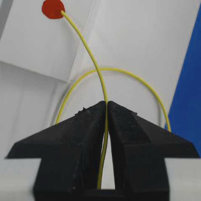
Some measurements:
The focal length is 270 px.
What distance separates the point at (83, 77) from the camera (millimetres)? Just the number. 214
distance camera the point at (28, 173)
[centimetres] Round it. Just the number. 7
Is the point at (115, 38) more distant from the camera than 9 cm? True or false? True
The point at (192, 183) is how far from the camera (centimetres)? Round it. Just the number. 6
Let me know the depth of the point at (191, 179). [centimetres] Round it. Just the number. 6
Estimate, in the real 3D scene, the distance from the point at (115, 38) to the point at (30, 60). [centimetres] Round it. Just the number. 7
